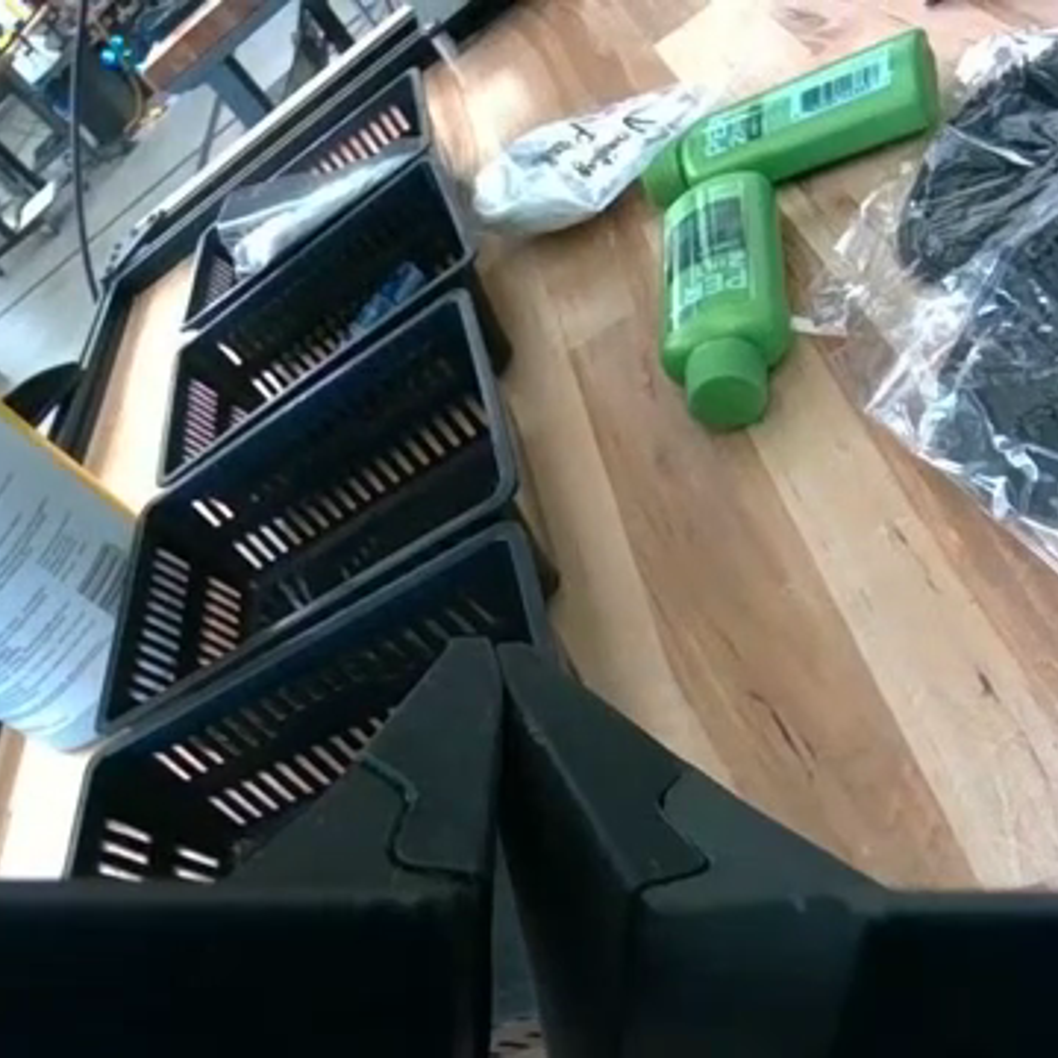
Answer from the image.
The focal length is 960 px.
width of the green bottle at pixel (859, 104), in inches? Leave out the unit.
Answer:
1.2
